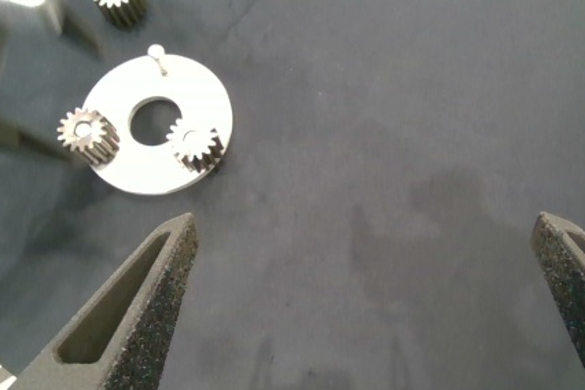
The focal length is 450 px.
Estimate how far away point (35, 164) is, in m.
0.40
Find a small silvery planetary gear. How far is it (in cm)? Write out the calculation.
Location: (87, 131)
Endpoints: (78, 153), (100, 116)
Apparent span = sqrt((100 - 78)^2 + (153 - 116)^2) = 43 px
True span: about 3.7 cm
Depth = focal length * true span / apparent span = 450 * 3.7 / 43 = 38.7 cm
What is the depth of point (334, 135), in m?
0.40
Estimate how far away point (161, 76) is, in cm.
41.0
